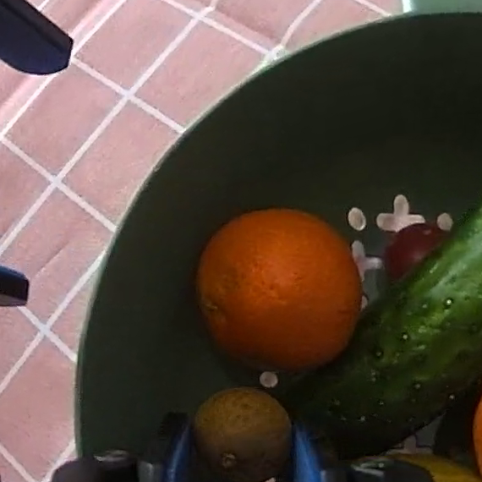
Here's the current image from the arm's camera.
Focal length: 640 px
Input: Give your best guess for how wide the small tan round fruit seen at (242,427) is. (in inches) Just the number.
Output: 1.0
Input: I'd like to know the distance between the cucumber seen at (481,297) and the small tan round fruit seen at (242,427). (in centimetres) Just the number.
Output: 6.7
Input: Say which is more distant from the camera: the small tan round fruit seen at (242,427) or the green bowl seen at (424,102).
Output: green bowl
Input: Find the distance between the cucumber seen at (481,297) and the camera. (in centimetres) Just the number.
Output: 15.0
